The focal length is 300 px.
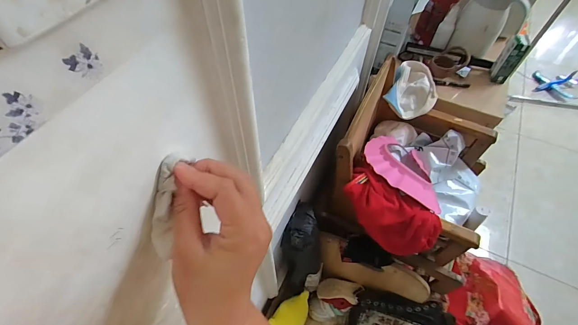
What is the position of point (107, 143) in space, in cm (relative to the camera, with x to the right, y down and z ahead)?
(-9.3, -1.0, 15.3)

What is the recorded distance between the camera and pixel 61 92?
12.5cm

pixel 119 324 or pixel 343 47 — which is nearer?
pixel 119 324

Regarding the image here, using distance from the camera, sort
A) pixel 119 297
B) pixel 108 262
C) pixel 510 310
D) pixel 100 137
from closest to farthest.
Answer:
pixel 100 137, pixel 108 262, pixel 119 297, pixel 510 310

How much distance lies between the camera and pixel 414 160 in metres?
0.89

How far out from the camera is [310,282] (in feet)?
2.91

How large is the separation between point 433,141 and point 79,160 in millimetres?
967

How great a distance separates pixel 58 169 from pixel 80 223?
0.04 meters

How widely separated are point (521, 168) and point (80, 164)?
9.023ft

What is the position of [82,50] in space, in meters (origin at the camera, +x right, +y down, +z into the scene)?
(-0.087, -0.047, 0.125)

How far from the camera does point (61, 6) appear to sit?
0.349 feet

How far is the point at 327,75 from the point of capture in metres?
0.52

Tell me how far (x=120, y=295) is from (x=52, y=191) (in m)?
0.12

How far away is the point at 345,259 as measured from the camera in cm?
78.4

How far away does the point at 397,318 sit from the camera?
2.861ft

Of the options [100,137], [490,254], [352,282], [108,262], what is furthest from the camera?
[490,254]

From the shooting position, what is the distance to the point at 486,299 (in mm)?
1082

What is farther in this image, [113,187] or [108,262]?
[108,262]

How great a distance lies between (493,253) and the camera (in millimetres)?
1422

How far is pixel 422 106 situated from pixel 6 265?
3.055 feet

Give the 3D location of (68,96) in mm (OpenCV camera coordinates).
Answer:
(-94, -28, 128)

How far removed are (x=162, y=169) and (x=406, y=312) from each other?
87.7 cm
